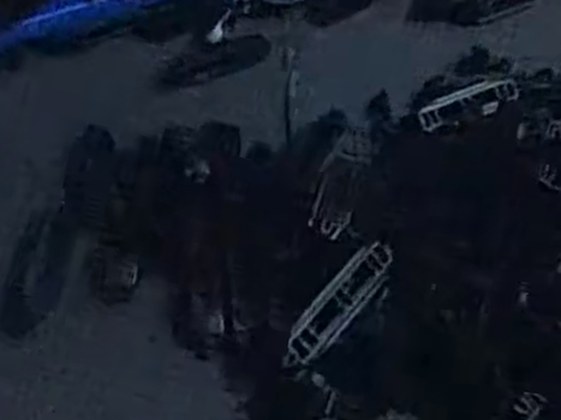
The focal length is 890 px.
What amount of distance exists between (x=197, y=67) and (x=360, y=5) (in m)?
0.152

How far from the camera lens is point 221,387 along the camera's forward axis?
0.427m

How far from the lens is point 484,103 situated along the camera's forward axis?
0.563m

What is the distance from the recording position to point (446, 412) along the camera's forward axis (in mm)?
416

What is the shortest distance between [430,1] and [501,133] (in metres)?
0.203

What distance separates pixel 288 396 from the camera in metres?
0.415

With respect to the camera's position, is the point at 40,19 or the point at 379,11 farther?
the point at 379,11

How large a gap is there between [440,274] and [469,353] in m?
0.044

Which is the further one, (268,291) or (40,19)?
(40,19)

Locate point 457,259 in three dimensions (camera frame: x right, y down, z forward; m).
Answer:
(0.089, 0.025, 0.452)

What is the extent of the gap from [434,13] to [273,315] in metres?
0.339

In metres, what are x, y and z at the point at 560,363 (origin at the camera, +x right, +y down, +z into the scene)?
(0.128, 0.070, 0.416)

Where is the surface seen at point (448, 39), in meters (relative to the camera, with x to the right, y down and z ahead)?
(0.126, -0.128, 0.663)

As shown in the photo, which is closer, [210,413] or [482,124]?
[210,413]

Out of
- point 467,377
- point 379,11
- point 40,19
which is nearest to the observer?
point 467,377

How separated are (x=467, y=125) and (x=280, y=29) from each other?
0.174 m

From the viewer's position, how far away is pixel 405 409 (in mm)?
420

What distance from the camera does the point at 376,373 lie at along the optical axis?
42.7 cm

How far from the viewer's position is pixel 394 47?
2.133 feet

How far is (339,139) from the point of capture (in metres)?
0.552

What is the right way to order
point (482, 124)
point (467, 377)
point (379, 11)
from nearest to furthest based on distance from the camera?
point (467, 377) → point (482, 124) → point (379, 11)

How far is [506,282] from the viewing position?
0.436m

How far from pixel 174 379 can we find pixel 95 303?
60 millimetres
